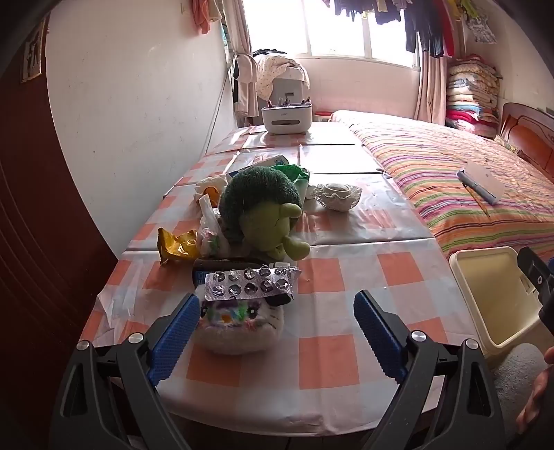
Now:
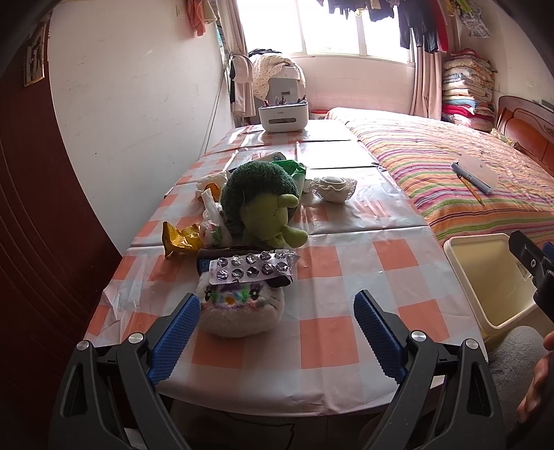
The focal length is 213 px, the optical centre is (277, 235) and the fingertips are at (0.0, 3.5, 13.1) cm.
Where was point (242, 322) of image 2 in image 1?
[239, 341]
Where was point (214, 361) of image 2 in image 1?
[210, 378]
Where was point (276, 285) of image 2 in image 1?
[275, 303]
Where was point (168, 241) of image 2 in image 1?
[163, 249]
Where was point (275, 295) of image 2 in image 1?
[274, 313]
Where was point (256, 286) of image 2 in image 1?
[254, 304]
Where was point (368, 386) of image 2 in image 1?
[368, 407]
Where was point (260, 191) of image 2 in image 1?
[261, 199]
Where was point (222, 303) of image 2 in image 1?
[218, 320]
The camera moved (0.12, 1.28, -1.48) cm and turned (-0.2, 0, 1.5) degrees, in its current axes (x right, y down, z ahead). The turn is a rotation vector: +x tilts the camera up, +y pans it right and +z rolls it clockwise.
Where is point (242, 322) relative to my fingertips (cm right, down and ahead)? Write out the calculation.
Same point in image 1: (239, 341)
Lens distortion: too large to triangulate
Depth ≈ 18.1 cm
Right of the camera ≈ -3.1 cm
Down from the camera ≈ 7.9 cm
Offset = (right, down, depth) − fingertips = (-3.1, 7.9, 18.1) − (0.0, 3.5, 13.1) = (-3.1, 4.4, 5.0) cm
Would the fingertips close on that exact spot? no
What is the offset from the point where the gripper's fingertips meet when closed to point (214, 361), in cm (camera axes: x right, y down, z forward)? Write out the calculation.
Same point in image 1: (210, 378)
Lens distortion: too large to triangulate
Depth ≈ 18.3 cm
Right of the camera ≈ -6.3 cm
Down from the camera ≈ 12.9 cm
Offset = (right, down, depth) − fingertips = (-6.3, 12.9, 18.3) − (0.0, 3.5, 13.1) = (-6.3, 9.4, 5.2) cm
Would the fingertips close on that exact spot? no
